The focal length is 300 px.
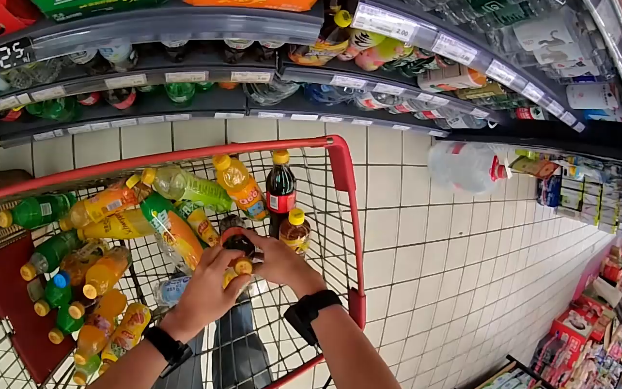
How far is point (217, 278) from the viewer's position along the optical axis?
1.330ft

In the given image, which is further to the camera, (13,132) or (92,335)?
(13,132)

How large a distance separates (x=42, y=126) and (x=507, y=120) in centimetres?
182.5

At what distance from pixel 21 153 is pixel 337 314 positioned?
4.166 feet

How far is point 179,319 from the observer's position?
0.361 m

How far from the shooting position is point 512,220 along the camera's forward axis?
1.983 meters

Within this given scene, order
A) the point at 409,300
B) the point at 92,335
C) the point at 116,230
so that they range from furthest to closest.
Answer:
the point at 409,300 → the point at 116,230 → the point at 92,335

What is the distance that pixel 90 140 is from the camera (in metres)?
0.933

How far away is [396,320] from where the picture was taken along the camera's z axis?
1587 mm

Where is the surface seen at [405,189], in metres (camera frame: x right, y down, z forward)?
(0.478, -0.031, 1.460)

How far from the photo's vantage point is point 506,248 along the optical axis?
1.981 m

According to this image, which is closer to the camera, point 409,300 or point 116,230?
point 116,230

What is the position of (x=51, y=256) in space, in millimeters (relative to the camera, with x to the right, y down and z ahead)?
(-483, 106, 398)

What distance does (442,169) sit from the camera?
1.373 metres

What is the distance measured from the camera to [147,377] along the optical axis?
0.952ft

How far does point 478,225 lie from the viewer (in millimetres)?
1766

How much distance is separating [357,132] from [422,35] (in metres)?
0.916

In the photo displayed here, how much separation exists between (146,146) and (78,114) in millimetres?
300

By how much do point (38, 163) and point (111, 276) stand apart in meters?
0.796

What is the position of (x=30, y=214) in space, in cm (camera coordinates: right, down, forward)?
(-49.7, 2.1, 36.0)

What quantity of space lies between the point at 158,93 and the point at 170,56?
31.5 cm

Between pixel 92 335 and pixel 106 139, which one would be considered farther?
pixel 106 139

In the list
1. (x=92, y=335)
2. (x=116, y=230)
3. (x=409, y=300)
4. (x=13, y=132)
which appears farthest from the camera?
(x=409, y=300)
